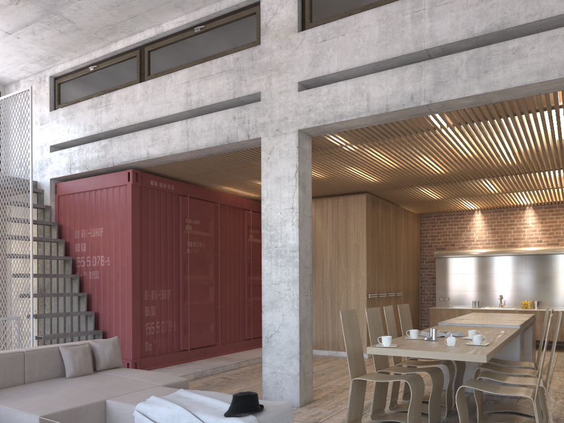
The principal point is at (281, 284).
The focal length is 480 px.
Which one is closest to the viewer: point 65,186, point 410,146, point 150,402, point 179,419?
point 179,419

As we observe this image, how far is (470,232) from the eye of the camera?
477 inches

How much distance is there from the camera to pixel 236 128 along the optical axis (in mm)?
6128

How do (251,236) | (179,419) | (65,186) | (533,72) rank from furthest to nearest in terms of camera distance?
(251,236) > (65,186) > (533,72) > (179,419)

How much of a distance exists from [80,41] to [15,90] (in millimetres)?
2291

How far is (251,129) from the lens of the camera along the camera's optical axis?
19.7 ft

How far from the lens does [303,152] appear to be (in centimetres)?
576

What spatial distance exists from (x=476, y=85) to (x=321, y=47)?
184cm

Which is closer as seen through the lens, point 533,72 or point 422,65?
point 533,72

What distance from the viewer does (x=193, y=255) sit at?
8.42 metres

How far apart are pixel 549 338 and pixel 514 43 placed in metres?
7.62

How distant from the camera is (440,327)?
623 cm

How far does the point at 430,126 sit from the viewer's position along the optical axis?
221 inches

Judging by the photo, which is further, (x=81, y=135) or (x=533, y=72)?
(x=81, y=135)

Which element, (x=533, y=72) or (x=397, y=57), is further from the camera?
(x=397, y=57)

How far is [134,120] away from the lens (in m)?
7.11

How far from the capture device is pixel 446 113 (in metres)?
5.14

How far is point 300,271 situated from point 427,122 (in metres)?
2.21

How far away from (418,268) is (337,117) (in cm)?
783

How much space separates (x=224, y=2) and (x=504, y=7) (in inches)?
136

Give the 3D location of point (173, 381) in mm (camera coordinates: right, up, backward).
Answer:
(-1121, -1006, -5001)

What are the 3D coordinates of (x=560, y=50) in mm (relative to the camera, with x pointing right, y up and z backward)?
(2456, 2063, -4260)

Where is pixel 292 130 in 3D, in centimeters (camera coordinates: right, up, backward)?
(12, 181, -570)
